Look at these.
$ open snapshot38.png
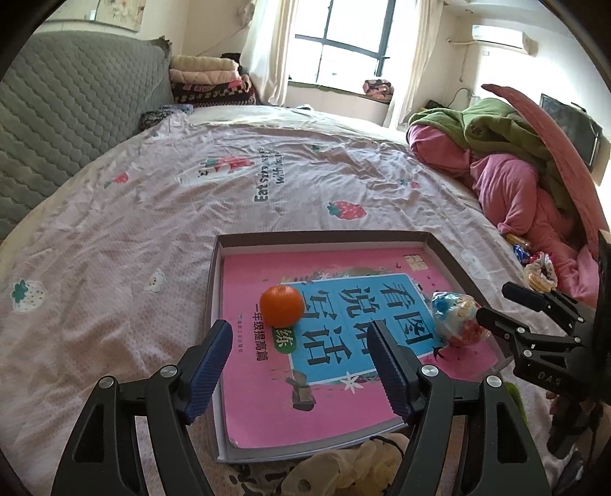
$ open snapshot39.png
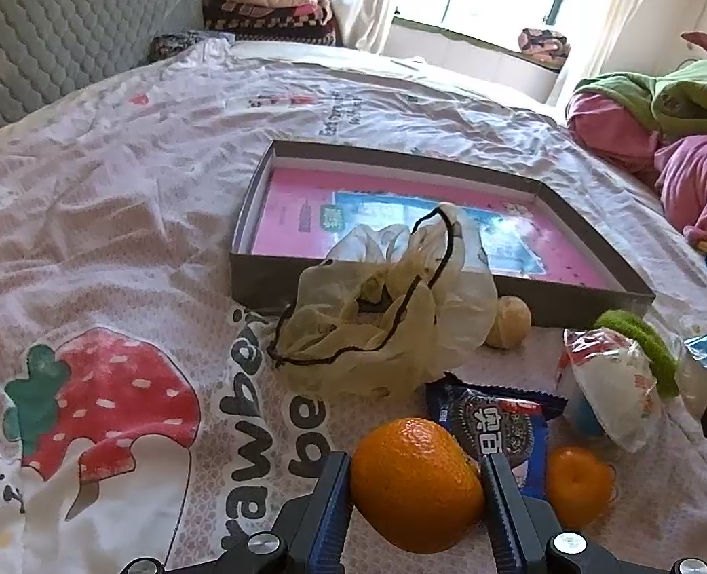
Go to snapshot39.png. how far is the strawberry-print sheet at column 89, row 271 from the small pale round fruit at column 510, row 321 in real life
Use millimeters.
269 millimetres
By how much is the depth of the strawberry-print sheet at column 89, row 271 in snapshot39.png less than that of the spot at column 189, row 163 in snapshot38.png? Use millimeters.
196 millimetres
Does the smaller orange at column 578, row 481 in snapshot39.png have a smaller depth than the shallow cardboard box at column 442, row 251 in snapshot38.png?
Yes
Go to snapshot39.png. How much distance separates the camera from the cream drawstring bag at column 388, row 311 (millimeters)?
186 millimetres
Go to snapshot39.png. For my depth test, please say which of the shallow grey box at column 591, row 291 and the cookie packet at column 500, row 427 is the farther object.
The shallow grey box
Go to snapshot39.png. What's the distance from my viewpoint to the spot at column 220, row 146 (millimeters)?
419 millimetres
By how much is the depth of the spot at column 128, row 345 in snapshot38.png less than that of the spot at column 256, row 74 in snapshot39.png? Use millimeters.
602 millimetres
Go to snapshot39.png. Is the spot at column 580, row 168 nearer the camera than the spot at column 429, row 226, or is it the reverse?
The spot at column 429, row 226
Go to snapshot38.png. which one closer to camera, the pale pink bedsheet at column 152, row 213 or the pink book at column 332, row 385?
The pink book
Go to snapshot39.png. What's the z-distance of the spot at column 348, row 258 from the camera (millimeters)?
201 millimetres
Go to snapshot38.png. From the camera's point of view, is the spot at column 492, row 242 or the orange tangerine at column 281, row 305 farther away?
The spot at column 492, row 242
